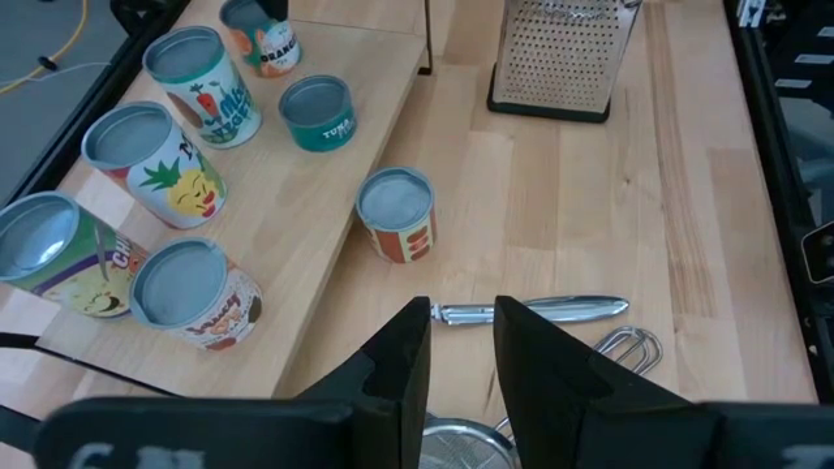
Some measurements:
Does the end effector need a leftward or rightward shift to align with the tomato can at pixel (x=395, y=197)? Answer in JSON.
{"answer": "left"}
Does the end effector need a leftward or rightward shift to align with the teal tuna can at pixel (x=314, y=106)? Answer in JSON.
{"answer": "left"}
Does the end effector need a leftward or rightward shift to align with the pineapple can at pixel (x=137, y=147)? Answer in JSON.
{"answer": "left"}
what is distance of the teal tuna can at pixel (x=314, y=106) to the camera
Measure in mm. Answer in JSON.
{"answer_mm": 379}
Determine if the end effector, advanced 400 millimeters along its pointing direction, would still be short of the tomato can at pixel (x=395, y=197). Answer in JSON.
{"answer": false}
